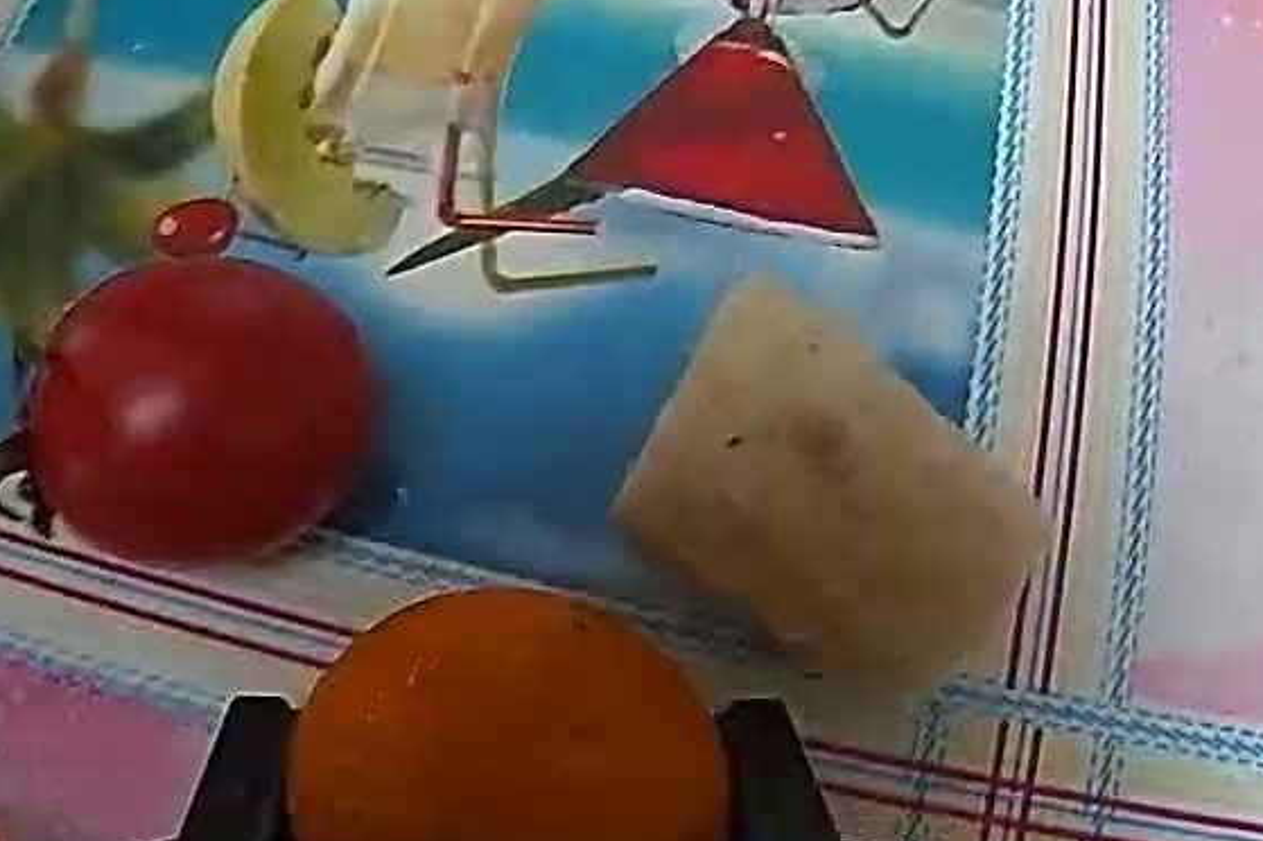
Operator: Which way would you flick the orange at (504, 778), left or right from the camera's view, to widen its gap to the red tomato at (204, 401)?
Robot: Right
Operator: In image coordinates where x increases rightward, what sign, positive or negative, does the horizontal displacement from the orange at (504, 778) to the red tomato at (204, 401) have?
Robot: Negative
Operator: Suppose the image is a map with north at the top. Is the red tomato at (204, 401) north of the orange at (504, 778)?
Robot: Yes
